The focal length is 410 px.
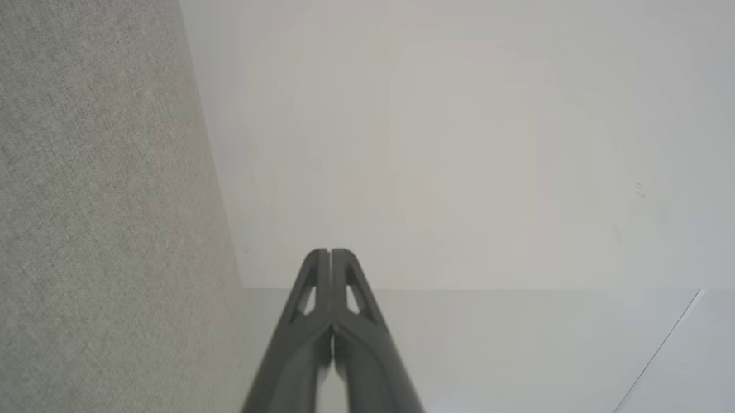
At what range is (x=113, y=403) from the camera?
214mm

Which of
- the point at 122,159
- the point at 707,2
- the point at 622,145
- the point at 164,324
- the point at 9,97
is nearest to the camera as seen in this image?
the point at 9,97

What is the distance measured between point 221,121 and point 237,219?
17.9 centimetres

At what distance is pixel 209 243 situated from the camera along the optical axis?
0.38 m

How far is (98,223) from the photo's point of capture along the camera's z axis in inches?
7.77

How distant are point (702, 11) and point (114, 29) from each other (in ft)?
1.96

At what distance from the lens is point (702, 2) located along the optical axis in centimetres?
45.9

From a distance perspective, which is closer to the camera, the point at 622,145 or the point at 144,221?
the point at 144,221

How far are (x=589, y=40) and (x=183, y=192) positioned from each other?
19.28 inches

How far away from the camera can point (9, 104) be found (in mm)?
142

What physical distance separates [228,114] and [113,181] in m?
0.39

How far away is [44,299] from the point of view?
16.2cm

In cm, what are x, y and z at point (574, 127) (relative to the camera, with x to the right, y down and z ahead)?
(27.9, -10.8, 56.3)

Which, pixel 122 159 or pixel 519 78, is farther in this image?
pixel 519 78

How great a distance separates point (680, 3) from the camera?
0.46 metres

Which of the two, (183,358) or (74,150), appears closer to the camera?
(74,150)

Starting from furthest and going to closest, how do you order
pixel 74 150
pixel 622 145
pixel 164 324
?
pixel 622 145 → pixel 164 324 → pixel 74 150

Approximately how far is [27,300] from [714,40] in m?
0.69

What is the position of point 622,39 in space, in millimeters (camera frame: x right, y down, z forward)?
(305, -201, 491)

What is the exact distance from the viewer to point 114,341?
0.703ft

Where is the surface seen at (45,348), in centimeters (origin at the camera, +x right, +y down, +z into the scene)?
(-13.9, 6.2, 16.4)

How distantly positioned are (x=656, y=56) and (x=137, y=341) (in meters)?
0.62

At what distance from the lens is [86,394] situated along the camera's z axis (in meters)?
0.19
